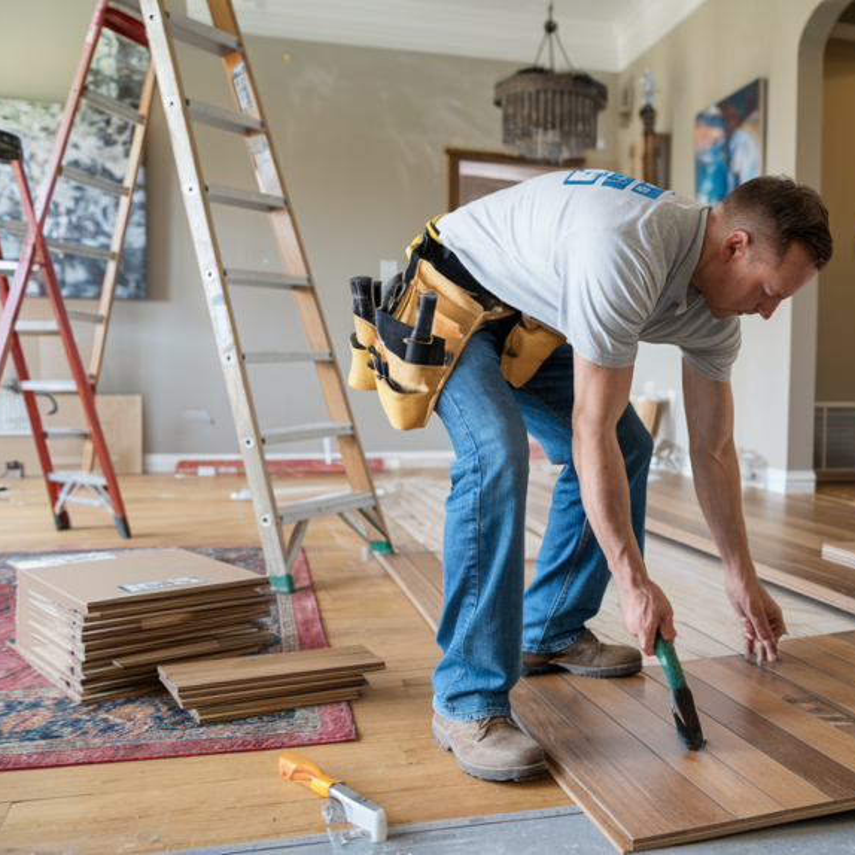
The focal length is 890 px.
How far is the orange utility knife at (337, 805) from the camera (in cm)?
127.9
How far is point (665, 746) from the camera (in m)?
1.431
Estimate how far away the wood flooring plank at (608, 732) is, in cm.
142.1
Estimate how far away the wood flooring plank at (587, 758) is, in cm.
135.1
